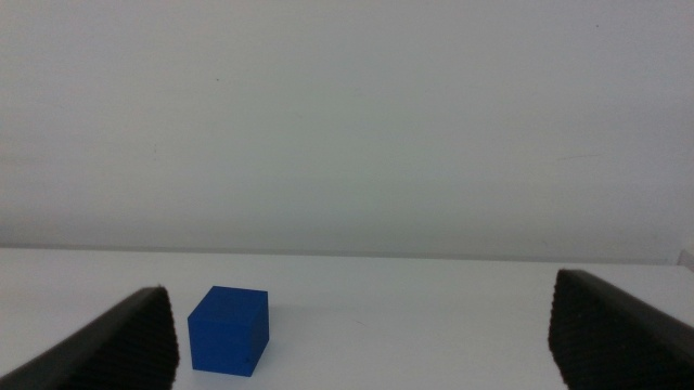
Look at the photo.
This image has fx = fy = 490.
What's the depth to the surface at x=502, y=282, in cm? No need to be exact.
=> ~56 cm
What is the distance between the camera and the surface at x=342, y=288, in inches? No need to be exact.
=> ~21 in
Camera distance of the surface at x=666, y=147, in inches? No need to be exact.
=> ~24 in
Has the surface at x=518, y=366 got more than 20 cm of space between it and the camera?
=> yes
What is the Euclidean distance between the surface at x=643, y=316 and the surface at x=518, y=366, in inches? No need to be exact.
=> ~15 in
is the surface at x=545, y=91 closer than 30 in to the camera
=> yes
